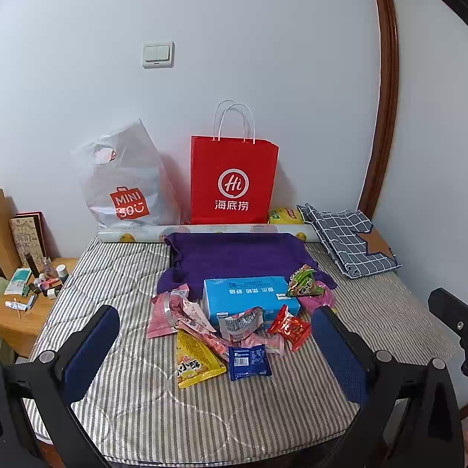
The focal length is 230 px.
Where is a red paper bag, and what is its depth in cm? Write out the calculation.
Location: (234, 184)
Edges: (190, 163), (276, 164)
Size in the image = √((276 − 190)² + (164 − 163)²) = 86 px
Physical size ≈ 22.8 cm
Depth = focal length × physical size / size in the image = 230 × 22.8 / 86 = 61.0 cm
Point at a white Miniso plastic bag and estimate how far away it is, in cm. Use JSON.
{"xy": [126, 184], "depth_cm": 52.5}
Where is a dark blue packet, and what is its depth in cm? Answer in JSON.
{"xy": [248, 362], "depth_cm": 29.4}
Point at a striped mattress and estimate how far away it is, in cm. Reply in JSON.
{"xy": [130, 390], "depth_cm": 25.7}
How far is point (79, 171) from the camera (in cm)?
50.4
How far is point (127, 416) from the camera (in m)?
0.220
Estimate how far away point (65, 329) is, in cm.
32.6
